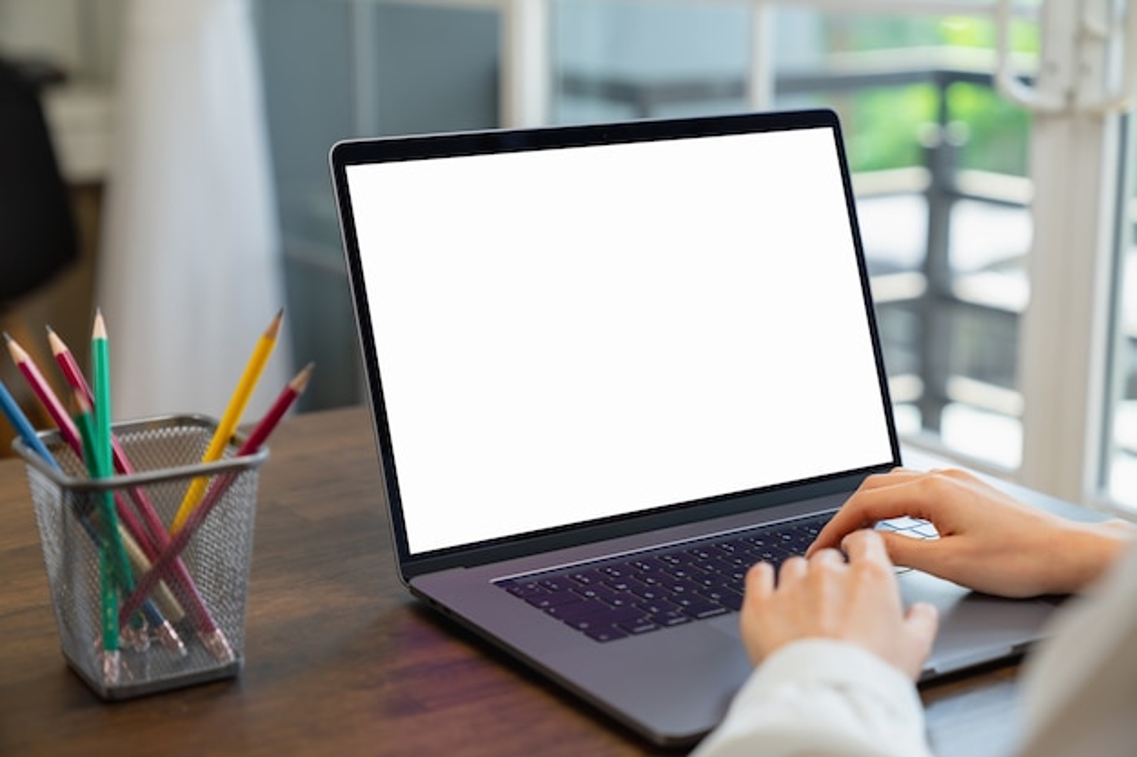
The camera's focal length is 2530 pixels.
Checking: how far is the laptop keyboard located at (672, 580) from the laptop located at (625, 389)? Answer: It's about 129 mm.
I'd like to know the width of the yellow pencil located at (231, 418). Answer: Around 7 mm, I'd say.
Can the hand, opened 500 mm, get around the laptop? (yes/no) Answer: yes
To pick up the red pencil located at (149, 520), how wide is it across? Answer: About 6 mm, judging by the image.
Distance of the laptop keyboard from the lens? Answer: About 1212 mm.
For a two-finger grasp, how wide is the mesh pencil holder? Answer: 90 mm wide.
